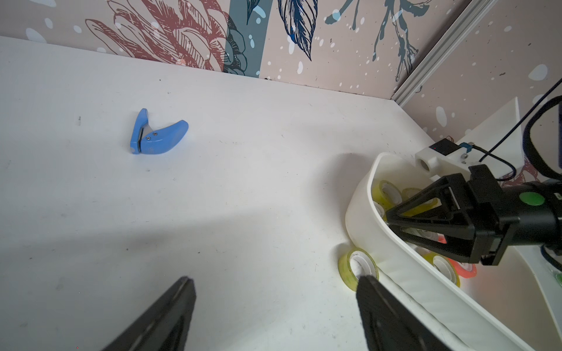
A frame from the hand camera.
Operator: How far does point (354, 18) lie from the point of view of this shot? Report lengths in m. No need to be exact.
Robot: ~0.49 m.
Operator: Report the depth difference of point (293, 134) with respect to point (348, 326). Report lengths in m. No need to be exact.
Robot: ~0.16 m.
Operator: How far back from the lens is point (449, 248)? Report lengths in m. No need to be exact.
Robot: ~0.23 m.
